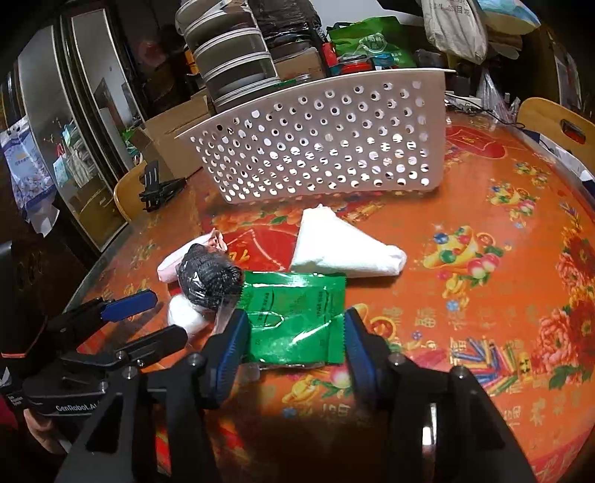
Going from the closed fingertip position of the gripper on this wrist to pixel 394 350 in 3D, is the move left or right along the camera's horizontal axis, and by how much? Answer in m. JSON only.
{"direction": "right", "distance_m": 0.056}

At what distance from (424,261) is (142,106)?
1220 mm

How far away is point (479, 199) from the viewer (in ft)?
0.554

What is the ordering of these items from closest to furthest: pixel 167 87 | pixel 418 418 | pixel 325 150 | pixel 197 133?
pixel 418 418 < pixel 325 150 < pixel 197 133 < pixel 167 87

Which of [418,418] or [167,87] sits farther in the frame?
[167,87]

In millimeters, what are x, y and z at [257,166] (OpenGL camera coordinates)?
(-39, 93, -224)

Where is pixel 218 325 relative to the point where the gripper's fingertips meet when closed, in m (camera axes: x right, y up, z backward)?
(-0.053, -0.012, -0.016)

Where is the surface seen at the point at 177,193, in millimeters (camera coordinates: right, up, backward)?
(-275, 147, -472)

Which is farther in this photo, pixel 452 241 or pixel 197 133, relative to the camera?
pixel 197 133

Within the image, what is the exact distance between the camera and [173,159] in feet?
1.621

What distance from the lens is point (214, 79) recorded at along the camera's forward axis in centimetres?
52.8

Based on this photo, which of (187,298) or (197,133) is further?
(197,133)

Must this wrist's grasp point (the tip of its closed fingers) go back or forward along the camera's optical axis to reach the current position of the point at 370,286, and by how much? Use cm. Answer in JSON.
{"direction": "forward", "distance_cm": 2.0}

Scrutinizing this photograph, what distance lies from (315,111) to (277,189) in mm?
103

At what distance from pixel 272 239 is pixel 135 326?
179mm

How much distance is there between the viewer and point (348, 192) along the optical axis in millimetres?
222

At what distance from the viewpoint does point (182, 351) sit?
0.516ft

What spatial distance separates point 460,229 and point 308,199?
16.5 centimetres

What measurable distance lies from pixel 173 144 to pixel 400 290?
0.603m

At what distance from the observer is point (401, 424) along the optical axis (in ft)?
0.150

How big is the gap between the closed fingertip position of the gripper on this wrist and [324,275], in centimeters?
3.4

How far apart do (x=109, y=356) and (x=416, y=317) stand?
18.8 centimetres

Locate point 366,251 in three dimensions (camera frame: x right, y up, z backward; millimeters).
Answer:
(46, 3, -142)

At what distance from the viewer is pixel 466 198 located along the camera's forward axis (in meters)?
0.176

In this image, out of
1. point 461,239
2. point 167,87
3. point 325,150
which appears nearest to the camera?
point 461,239

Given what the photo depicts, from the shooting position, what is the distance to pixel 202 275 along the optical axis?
0.155 metres

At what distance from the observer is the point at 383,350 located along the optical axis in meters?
0.083
